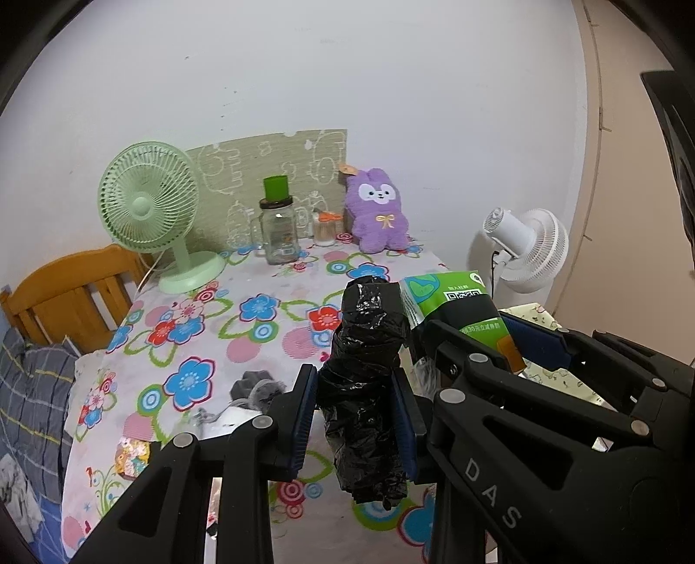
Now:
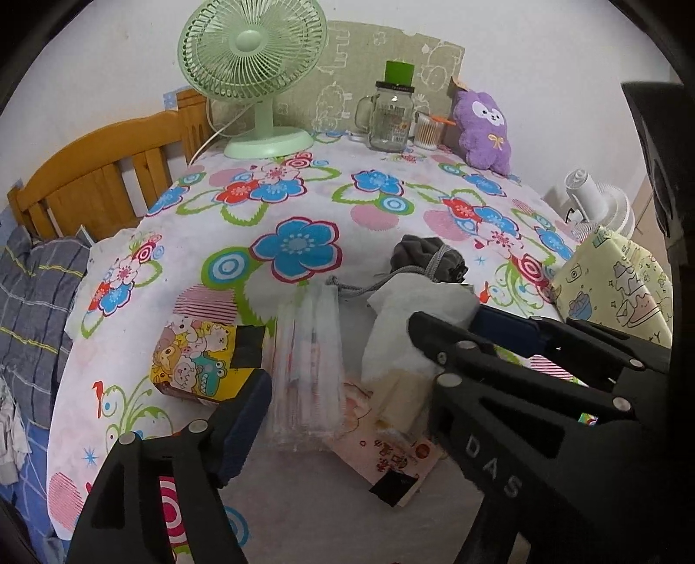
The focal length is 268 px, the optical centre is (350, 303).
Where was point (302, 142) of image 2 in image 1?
[214, 270]
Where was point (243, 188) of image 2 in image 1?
[165, 328]
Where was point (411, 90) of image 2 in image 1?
[289, 202]
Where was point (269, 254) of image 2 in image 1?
[172, 390]
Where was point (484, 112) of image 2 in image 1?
[371, 193]
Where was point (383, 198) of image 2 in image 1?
[257, 326]
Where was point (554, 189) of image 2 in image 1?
[480, 234]
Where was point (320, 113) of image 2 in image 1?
[231, 232]
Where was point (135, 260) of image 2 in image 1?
[101, 391]
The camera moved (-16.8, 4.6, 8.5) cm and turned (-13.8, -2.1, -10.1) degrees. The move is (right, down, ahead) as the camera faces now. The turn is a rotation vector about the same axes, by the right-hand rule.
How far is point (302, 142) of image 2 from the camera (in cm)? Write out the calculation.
Match in image 1: (214, 270)
Lens distortion: too large to triangulate
Estimated depth: about 41.3 cm
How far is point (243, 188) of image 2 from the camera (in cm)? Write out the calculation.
Match in image 1: (165, 328)
Lens distortion: too large to triangulate
Estimated depth: about 30.9 cm
